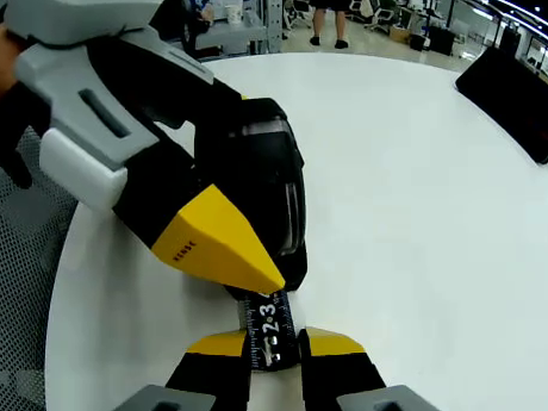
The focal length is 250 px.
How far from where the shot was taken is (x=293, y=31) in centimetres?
326.9

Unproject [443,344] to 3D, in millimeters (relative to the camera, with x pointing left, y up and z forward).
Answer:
(-103, -83, 110)

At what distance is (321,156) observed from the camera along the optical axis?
212 mm

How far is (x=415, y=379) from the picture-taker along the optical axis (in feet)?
0.33

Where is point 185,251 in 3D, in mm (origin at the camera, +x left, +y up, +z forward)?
(31, -16, 83)

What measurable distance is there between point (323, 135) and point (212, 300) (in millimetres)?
176

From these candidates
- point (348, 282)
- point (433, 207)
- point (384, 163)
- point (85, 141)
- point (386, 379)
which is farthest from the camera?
point (384, 163)

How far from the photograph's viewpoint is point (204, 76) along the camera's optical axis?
0.13 meters

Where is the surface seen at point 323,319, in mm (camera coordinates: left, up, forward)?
(-27, -63, 127)

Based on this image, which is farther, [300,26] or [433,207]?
[300,26]

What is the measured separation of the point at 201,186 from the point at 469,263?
7.32 inches

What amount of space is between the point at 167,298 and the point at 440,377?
0.561 ft

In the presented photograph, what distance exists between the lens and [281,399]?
3.93 inches

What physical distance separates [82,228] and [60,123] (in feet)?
0.51

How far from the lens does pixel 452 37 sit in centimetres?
291.8

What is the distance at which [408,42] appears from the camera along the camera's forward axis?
10.745 feet

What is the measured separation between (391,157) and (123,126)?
212mm

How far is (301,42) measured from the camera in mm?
2819

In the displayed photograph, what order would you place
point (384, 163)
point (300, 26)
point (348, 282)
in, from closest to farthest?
point (348, 282), point (384, 163), point (300, 26)

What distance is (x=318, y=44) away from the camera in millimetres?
2746

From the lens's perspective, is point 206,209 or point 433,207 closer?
point 206,209

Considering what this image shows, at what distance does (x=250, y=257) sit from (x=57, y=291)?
0.547 ft

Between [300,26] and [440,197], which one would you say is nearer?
[440,197]
